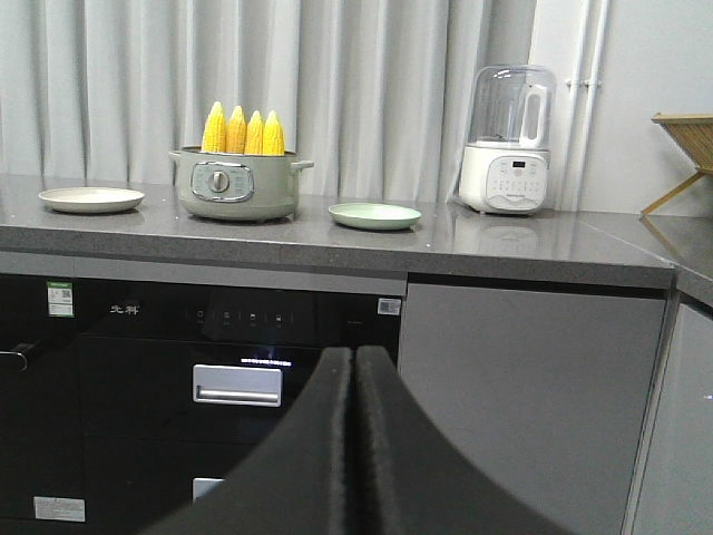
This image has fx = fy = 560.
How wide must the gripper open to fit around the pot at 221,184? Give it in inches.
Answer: 4.9 in.
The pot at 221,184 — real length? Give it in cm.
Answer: 24.0 cm.
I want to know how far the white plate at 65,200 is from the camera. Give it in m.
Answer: 1.160 m.
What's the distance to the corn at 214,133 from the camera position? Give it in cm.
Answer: 116.8 cm.
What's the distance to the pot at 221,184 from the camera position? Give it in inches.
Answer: 40.9 in.
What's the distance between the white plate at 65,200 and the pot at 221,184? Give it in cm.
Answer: 36.9 cm.
